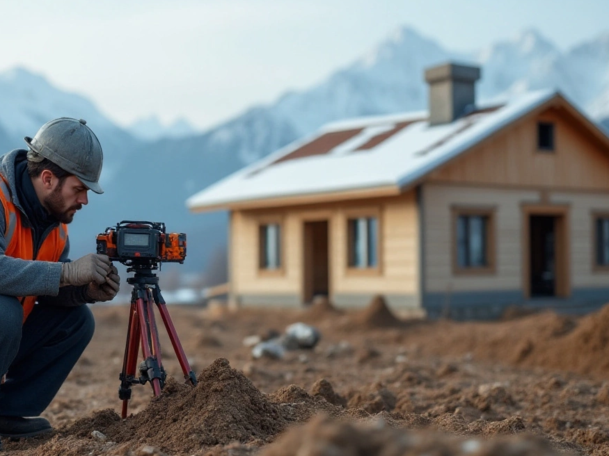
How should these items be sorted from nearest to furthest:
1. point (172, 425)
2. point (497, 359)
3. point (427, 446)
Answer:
point (427, 446) < point (172, 425) < point (497, 359)

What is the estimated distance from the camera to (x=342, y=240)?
15905mm

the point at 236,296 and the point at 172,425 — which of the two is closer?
the point at 172,425

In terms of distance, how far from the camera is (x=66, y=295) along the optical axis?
4.31 m

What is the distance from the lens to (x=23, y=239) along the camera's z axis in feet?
13.6

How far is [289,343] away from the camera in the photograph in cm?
1055

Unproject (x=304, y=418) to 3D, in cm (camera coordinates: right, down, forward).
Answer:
(0, 86, 390)

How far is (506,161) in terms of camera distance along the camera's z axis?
52.6 feet

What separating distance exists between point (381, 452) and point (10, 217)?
8.32 feet

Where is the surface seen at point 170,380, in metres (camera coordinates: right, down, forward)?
(-0.62, 0.71, 4.01)

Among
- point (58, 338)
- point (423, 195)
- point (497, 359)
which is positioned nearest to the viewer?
point (58, 338)

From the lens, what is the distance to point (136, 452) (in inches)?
129

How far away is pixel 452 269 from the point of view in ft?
49.4

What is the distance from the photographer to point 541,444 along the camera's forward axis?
7.14 ft

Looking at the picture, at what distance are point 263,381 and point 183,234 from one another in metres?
3.23

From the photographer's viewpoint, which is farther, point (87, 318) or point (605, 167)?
point (605, 167)

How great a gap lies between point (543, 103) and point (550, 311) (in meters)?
4.15

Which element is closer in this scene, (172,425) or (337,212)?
(172,425)

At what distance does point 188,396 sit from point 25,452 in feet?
2.44

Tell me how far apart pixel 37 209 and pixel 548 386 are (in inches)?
163

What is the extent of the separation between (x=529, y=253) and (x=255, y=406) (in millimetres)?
15016

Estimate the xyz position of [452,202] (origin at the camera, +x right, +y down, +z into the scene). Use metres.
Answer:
(2.57, -0.44, 15.16)

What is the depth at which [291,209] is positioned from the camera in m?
16.8
